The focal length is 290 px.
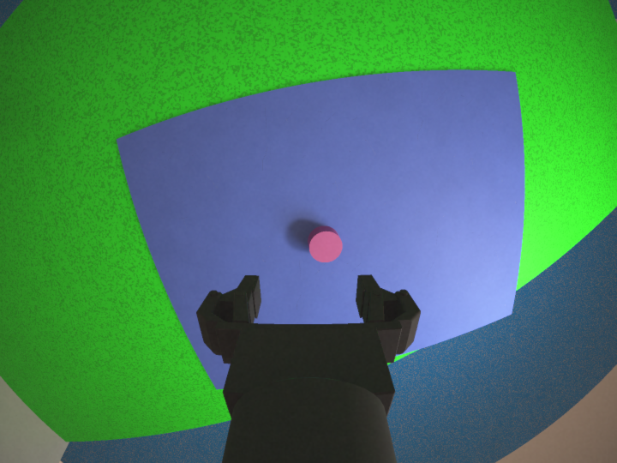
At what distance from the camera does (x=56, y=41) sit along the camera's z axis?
0.250 metres

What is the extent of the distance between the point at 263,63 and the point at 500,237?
0.435 m

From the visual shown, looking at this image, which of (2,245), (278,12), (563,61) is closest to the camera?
(278,12)

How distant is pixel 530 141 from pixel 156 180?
562 millimetres

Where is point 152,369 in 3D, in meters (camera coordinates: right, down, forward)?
(-0.286, 0.251, 0.438)

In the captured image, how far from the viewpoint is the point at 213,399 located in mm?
470

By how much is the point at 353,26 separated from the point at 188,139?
25.0 centimetres

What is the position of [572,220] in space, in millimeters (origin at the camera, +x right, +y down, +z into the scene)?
(530, -22, 415)

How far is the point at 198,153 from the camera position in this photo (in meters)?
0.331

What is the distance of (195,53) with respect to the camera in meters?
0.292

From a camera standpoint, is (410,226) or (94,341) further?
(94,341)

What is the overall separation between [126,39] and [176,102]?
0.418ft

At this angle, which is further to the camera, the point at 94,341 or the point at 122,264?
the point at 94,341

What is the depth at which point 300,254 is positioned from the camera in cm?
38.4

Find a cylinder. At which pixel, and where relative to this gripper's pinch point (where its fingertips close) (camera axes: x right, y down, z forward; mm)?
(325, 243), offset (21, -20, 180)

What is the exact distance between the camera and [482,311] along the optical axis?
45.1 centimetres

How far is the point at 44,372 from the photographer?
0.438m

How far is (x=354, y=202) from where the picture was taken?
0.368 m
